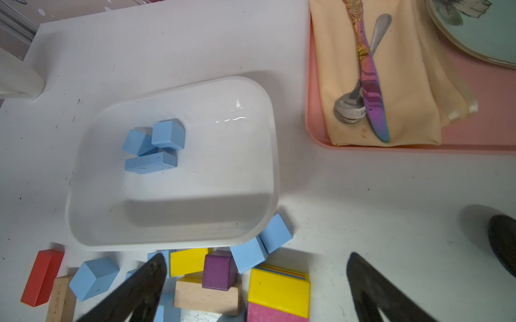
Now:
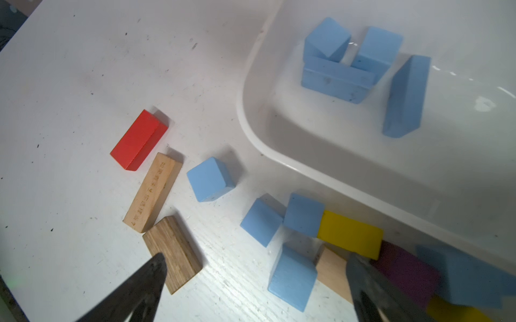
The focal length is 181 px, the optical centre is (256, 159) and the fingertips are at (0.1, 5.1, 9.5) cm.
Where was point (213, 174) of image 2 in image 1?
[86, 275]
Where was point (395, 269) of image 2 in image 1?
[205, 273]
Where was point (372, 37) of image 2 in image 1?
[155, 130]
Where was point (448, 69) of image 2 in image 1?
[205, 122]
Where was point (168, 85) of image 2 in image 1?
[57, 220]
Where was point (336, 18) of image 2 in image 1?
[135, 127]
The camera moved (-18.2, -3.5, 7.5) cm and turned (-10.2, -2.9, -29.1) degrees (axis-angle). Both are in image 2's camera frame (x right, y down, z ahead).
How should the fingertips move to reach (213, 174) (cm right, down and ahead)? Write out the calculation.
Same point in image 1: (86, 275)
Lens distortion: small
With the camera's turn undone = (86, 275) rotated by (10.2, 2.9, 29.1) degrees = (86, 148)
Shift in x = 86 - 213 = -127 px
Pixels from centre = 86 - 256 = -170 px
Depth = (focal length * move right - pixels from centre * move ahead) / shift = (181 * (-18.2) - (-170) * 7.5) / (-127) = (-3294.2 - (-1275)) / (-127) = -2019.2 / (-127) = 15.9 cm
Right of the camera = (x - centre x) * depth / focal length = (213 - 256) * 15.9 / 181 = -3.8 cm
Down from the camera = (y - centre y) * depth / focal length = (174 - 159) * 15.9 / 181 = 1.3 cm
From the fingertips = (right, down, depth) - fingertips = (-3.8, 1.3, 15.9) - (0.1, 5.1, 9.5) = (-3.9, -3.8, 6.4) cm
Would the fingertips close on that exact spot? no
